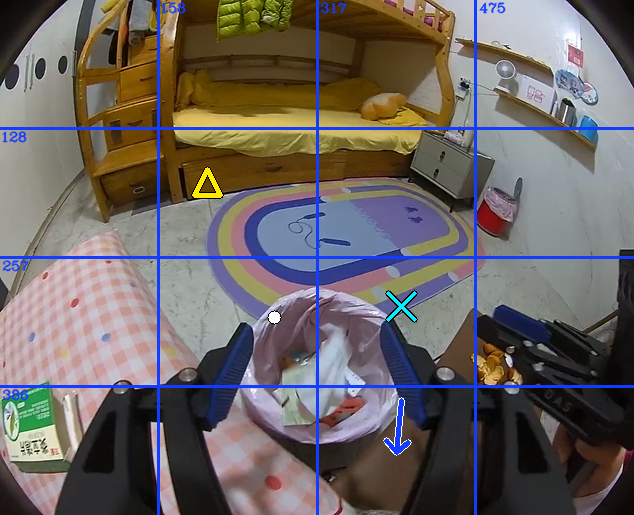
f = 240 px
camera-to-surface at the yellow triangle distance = 1091mm
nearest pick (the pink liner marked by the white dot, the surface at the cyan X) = The pink liner marked by the white dot
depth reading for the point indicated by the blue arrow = 245mm
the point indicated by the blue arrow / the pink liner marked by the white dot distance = 296mm
